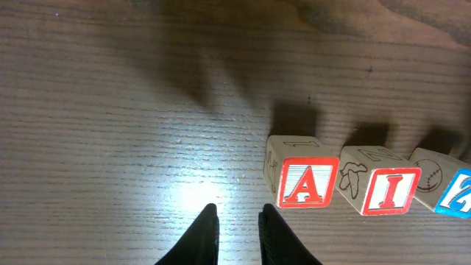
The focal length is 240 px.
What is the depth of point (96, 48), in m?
0.112
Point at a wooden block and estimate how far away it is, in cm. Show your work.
Pixel: (444, 188)
Edges: (440, 153), (440, 213)
Span in the image = 213 - 153 = 60 px
Physical span ≈ 3.6 cm
Distance from the camera = focal length × physical span / span in the image = 240 × 3.6 / 60 = 14.4 cm
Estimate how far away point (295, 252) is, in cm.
6.2
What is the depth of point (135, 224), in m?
0.148
